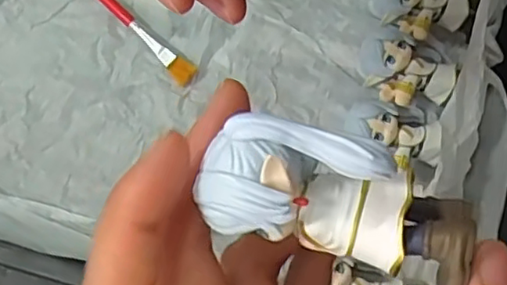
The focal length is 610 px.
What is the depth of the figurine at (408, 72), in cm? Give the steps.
Endpoints: (362, 46), (450, 97)
Physical size ≈ 5.3 cm
Apparent size = √((450 − 362)² + (97 − 46)²) = 102 px
Distance = focal length × physical size ÷ apparent size = 610 × 5.3 ÷ 102 = 31.7 cm
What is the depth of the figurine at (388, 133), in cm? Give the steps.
Endpoints: (348, 112), (440, 147)
Physical size ≈ 4.9 cm
Apparent size = √((440 − 348)² + (147 − 112)²) = 98 px
Distance = focal length × physical size ÷ apparent size = 610 × 4.9 ÷ 98 = 30.5 cm
